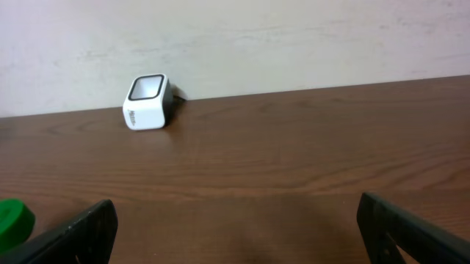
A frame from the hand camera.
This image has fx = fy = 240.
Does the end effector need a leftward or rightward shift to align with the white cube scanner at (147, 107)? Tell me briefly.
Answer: The answer is left.
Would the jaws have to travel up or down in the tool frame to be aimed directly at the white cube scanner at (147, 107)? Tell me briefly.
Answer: You'd move down.
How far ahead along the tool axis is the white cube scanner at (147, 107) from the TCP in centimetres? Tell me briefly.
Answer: Close to 37.7 cm.
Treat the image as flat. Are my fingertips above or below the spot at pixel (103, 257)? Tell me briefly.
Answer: The fingertips appear above the spot at pixel (103, 257) in the image.
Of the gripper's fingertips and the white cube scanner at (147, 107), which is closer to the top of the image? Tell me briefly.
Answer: The white cube scanner at (147, 107) is closer to the top edge than the gripper's fingertips.
